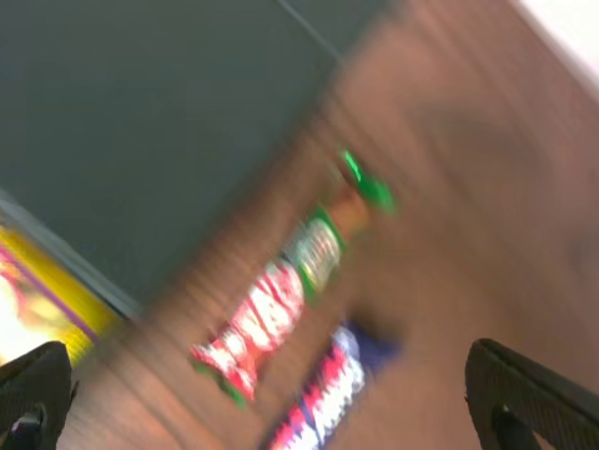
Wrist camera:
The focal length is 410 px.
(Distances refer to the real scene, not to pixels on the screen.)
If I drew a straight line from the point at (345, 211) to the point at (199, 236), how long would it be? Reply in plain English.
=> Taking depth into account, the point at (345, 211) and the point at (199, 236) are 9.0 cm apart.
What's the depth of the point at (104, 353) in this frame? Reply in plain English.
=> The distance from the camera to the point at (104, 353) is 20.6 cm.
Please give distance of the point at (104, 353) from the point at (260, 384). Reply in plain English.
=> The direct distance between the point at (104, 353) and the point at (260, 384) works out to 8.7 cm.
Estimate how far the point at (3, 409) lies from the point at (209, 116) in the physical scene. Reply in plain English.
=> Going straight from the point at (209, 116) to the point at (3, 409) covers 13.6 cm.
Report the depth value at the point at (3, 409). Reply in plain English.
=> The z-distance from the camera to the point at (3, 409) is 6.7 cm.
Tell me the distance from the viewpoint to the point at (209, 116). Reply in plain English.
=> Measured from the camera, the point at (209, 116) is 17.6 cm away.
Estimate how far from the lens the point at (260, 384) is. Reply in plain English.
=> The distance from the camera to the point at (260, 384) is 22.8 cm.
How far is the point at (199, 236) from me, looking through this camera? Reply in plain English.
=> Seen from the camera, the point at (199, 236) lies at a depth of 15.4 cm.
